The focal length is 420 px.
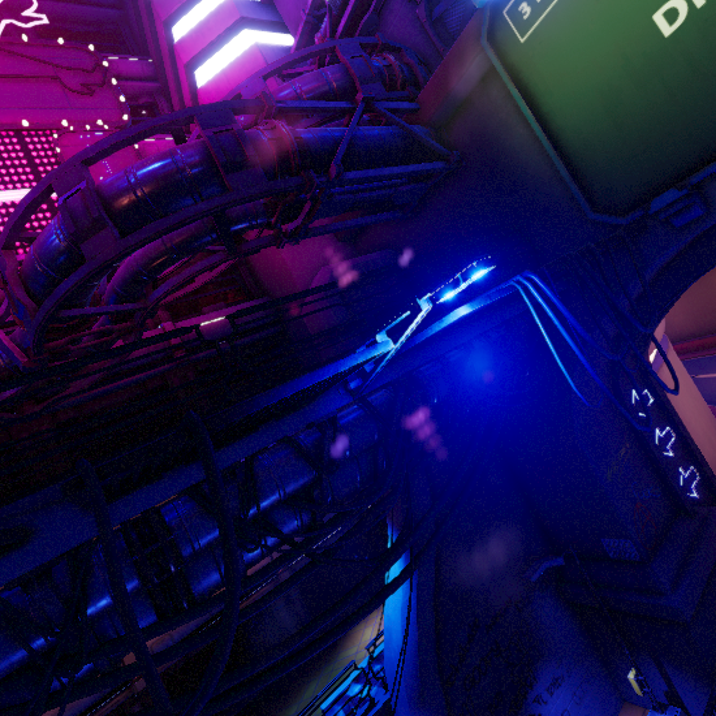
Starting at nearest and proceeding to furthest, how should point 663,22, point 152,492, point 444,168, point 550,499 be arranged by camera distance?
1. point 152,492
2. point 663,22
3. point 444,168
4. point 550,499

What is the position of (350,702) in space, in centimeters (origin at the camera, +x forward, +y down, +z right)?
(1202, 949, -16)

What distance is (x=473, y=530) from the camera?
495 inches

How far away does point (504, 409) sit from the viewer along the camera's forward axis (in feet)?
33.8

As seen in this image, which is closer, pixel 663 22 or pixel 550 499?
pixel 663 22

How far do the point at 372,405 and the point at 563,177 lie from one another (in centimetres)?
638

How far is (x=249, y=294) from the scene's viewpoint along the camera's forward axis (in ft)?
67.4

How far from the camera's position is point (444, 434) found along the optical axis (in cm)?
958

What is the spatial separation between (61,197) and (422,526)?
30.2 feet

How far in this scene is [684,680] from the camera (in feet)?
36.6

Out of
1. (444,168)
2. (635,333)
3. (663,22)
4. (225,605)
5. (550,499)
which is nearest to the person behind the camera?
(225,605)

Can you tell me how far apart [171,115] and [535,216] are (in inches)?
331

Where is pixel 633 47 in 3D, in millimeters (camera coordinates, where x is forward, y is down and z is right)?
(6963, -5562, 4938)

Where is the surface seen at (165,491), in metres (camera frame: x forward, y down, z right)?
(4.95, 1.51, -2.18)

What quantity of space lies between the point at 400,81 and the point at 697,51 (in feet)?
25.2

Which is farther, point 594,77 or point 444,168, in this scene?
point 444,168

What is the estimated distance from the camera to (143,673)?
2.67m

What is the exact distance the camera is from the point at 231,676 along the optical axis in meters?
6.08

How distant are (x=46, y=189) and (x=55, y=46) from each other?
1584 centimetres

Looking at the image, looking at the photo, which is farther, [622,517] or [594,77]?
[622,517]

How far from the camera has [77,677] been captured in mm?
5930

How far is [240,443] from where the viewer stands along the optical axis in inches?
215

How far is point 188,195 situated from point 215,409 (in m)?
4.79
